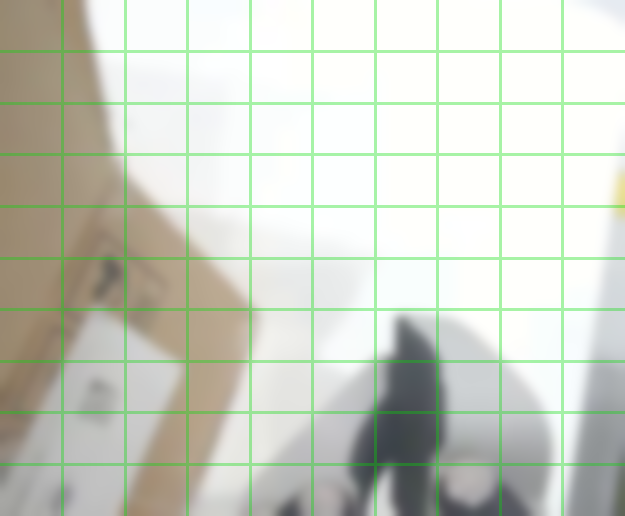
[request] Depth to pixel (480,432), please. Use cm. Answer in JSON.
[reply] {"result_cm": 9.5}
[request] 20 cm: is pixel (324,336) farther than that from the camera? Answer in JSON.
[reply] {"result": true}
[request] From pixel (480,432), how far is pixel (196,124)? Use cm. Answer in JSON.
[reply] {"result_cm": 38.8}
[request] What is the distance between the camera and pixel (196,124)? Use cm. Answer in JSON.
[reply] {"result_cm": 44.2}
